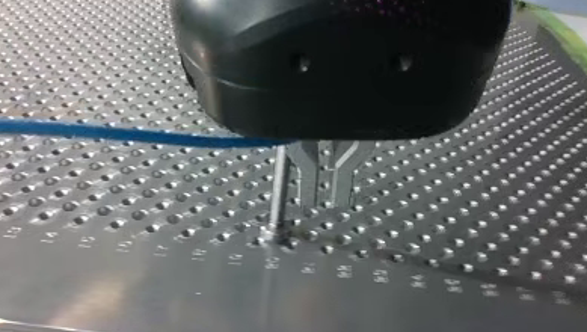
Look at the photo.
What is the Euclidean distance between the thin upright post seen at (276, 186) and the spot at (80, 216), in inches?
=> around 4.5 inches
